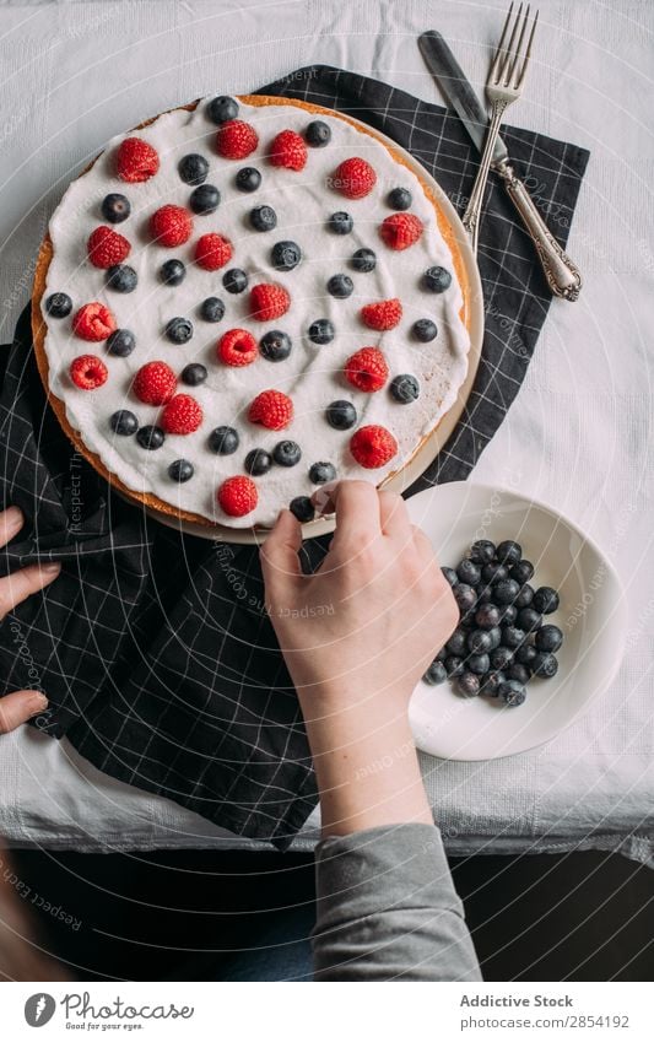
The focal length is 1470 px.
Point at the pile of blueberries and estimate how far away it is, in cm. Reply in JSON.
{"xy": [497, 626], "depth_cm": 83.7}
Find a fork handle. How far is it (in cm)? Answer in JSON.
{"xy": [482, 174], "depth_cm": 85.4}
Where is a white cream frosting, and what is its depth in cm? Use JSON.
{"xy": [307, 304], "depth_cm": 81.7}
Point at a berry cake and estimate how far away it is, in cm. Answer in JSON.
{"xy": [247, 309], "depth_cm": 81.9}
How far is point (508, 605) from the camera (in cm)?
83.8
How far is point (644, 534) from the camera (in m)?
0.86
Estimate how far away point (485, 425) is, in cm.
85.2
